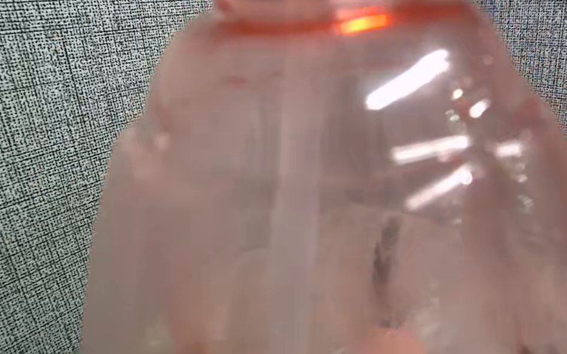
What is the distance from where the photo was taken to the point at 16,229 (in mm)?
516

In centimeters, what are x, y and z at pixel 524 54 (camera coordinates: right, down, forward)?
(38.0, -17.9, 55.5)

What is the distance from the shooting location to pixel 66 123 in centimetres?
51.8

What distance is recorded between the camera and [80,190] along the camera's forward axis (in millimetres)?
550

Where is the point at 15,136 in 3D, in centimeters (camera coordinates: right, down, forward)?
(-28.5, -4.6, 49.0)

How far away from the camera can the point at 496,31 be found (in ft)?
1.883

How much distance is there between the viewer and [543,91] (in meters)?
0.552

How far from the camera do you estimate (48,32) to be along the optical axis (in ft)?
1.570

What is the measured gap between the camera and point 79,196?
55.0 centimetres

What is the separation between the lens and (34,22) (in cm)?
46.8

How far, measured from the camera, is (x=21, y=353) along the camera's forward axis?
554 millimetres
